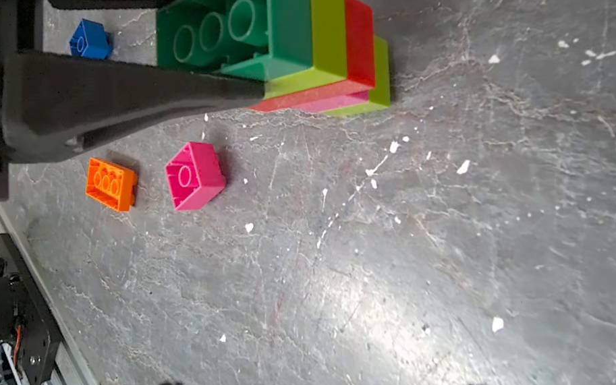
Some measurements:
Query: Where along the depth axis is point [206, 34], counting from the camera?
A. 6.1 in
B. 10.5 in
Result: A.
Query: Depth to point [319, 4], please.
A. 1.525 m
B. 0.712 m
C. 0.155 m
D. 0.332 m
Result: C.
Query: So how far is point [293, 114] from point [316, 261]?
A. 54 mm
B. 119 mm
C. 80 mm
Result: C.
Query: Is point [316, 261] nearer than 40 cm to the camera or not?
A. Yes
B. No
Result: A.
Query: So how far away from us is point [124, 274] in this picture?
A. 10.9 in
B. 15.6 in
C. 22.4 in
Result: B.
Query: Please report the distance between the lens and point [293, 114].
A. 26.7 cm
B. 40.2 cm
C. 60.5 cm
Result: A.
